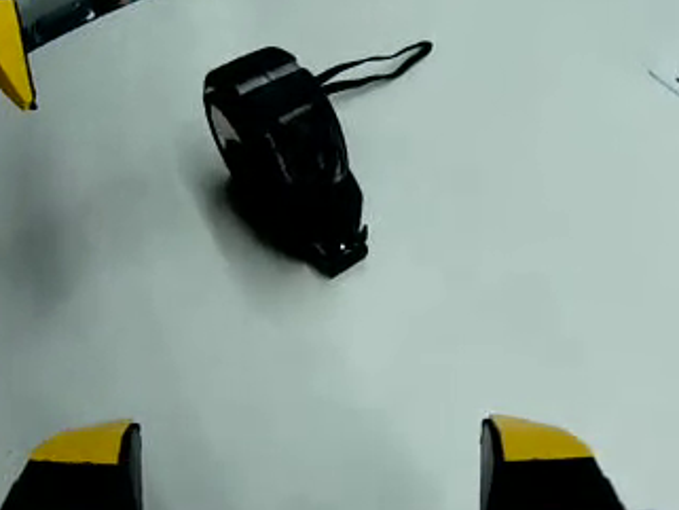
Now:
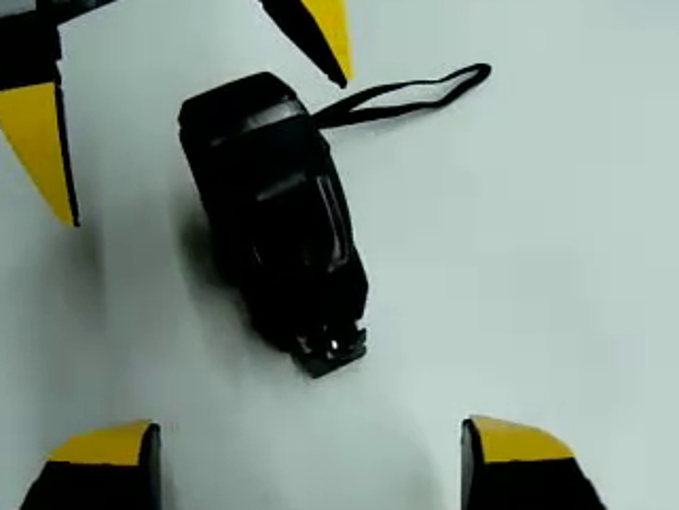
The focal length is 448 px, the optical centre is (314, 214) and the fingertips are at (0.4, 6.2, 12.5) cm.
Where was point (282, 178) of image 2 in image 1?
[297, 107]
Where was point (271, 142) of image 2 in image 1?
[285, 91]
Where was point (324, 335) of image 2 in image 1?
[333, 240]
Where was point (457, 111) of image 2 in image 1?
[409, 82]
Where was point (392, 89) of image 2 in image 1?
[352, 66]
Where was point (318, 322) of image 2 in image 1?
[327, 232]
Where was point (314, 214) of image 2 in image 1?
[323, 132]
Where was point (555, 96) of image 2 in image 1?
[491, 63]
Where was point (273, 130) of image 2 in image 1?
[287, 78]
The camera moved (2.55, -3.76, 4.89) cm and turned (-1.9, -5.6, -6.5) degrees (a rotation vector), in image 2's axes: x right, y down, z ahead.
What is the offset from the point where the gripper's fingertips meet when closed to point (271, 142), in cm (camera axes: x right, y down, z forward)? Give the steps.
Match in image 1: (285, 91)
Lens distortion: small
Without the rotation = (285, 91) rotated by (1.9, 5.6, 6.5) degrees = (344, 75)
Shift in x = 344 - 271 = 73 px
Pixels from centre = 344 - 314 = 30 px
Depth = (focal length * move right - pixels from centre * move ahead) / shift = (448 * 2.55 - 30 * 4.89) / 73 = (1142.4 - 146.7) / 73 = 995.7 / 73 = 13.6 cm
Right of the camera = (x - centre x) * depth / focal length = (271 - 314) * 13.6 / 448 = -1.3 cm
Down from the camera = (y - centre y) * depth / focal length = (142 - 214) * 13.6 / 448 = -2.2 cm
Offset = (right, down, depth) - fingertips = (-1.3, -2.2, 13.6) - (0.4, 6.2, 12.5) = (-1.7, -8.4, 1.1) cm
Between the fingers? no
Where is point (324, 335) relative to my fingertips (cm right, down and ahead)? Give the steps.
Match in image 1: (333, 240)
Lens distortion: small
Without the rotation = (333, 240) rotated by (1.9, 5.6, 6.5) degrees = (375, 230)
Shift in y = 230 - 335 = -105 px
Pixels from centre = 230 - 214 = 16 px
Depth = (focal length * move down - pixels from centre * move ahead) / shift = (448 * (-3.76) - 16 * 4.89) / (-105) = (-1684.48 - 78.24) / (-105) = -1762.72 / (-105) = 16.8 cm
Right of the camera ≈ 0.4 cm
Down from the camera ≈ 4.7 cm
Offset = (right, down, depth) - fingertips = (0.4, 4.7, 16.8) - (0.4, 6.2, 12.5) = (0.0, -1.5, 4.3) cm
Between the fingers? no
